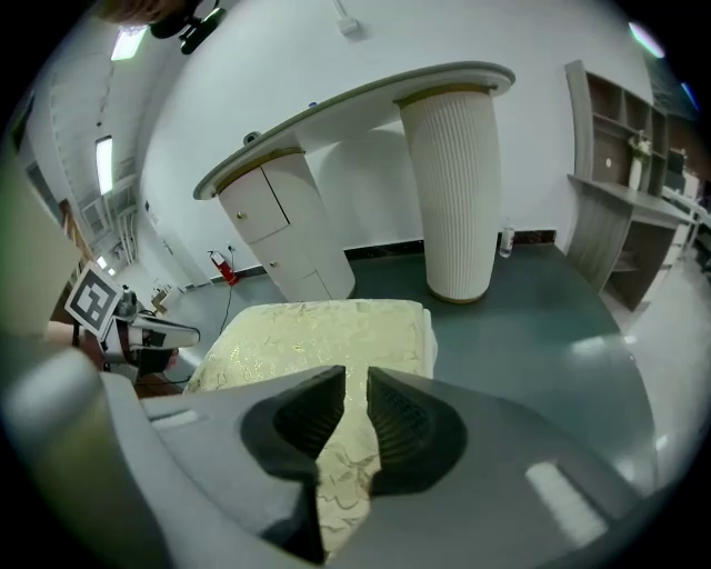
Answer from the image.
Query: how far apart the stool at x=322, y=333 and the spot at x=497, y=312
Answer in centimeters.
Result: 72.1 cm
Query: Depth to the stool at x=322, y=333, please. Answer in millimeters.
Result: 181 mm
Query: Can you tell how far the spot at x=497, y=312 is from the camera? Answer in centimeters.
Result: 56.0 cm
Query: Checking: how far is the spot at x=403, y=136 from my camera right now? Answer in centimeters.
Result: 64.3 cm
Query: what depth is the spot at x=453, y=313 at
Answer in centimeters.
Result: 63.4 cm
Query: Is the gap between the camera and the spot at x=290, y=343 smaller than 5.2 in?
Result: No
